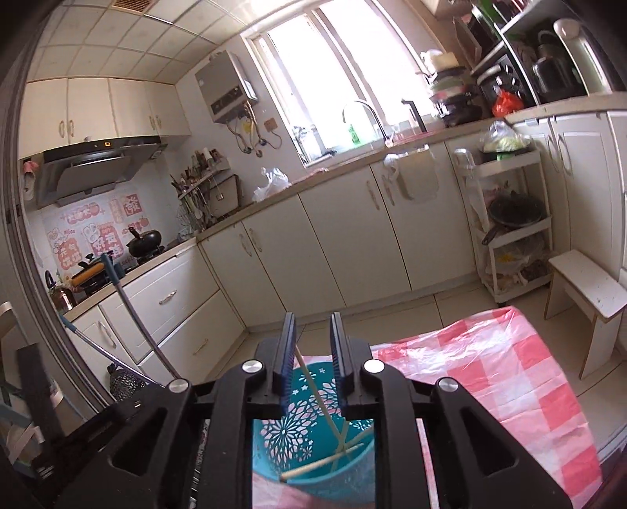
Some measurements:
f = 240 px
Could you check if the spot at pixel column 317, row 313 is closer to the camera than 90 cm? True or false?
false
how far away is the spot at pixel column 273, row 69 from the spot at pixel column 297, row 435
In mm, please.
2077 mm
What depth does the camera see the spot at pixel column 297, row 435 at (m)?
0.211 m
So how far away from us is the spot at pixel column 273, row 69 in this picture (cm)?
140.3 cm
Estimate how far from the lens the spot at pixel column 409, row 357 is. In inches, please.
14.2 in
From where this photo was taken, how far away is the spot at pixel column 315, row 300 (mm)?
1357 mm
